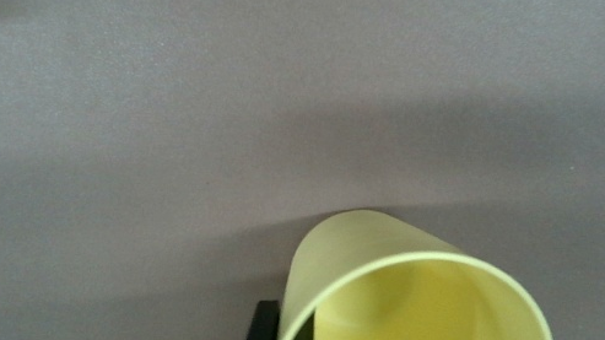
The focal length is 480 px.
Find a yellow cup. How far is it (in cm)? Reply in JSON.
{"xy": [396, 298], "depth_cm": 20.4}
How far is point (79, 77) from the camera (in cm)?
18.5
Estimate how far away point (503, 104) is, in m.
0.20
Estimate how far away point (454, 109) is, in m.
0.20
